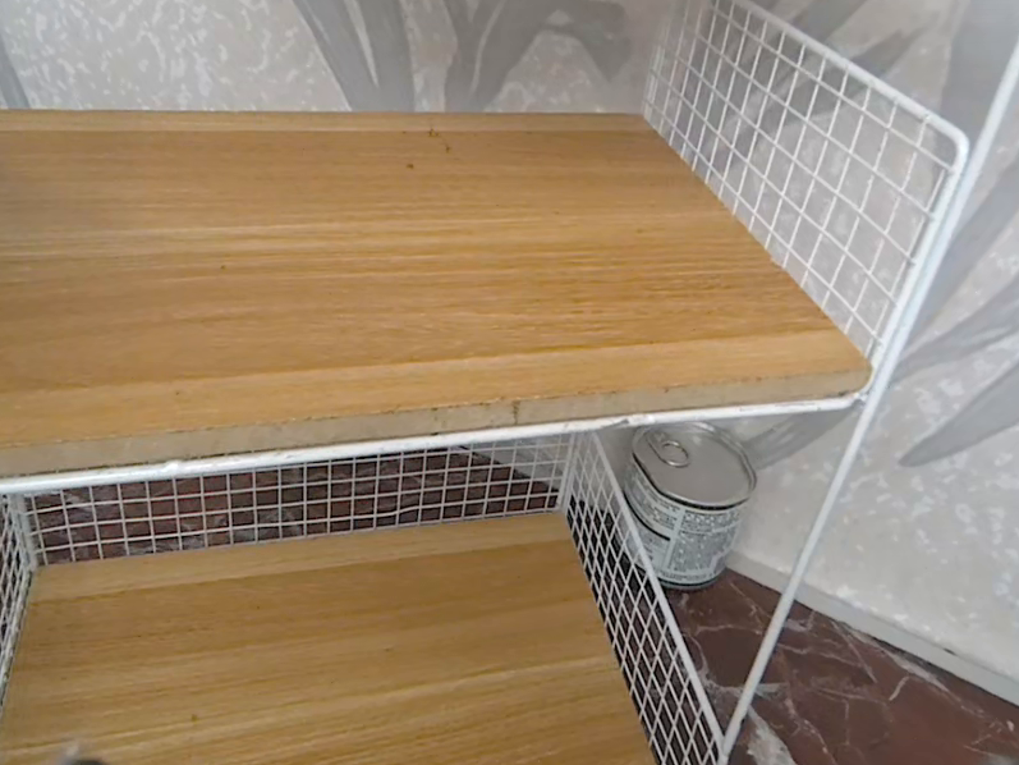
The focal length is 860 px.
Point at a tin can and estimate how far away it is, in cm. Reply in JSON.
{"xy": [694, 477], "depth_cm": 50.5}
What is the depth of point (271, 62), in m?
0.57
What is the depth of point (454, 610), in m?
0.47
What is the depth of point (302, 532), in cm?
50.9
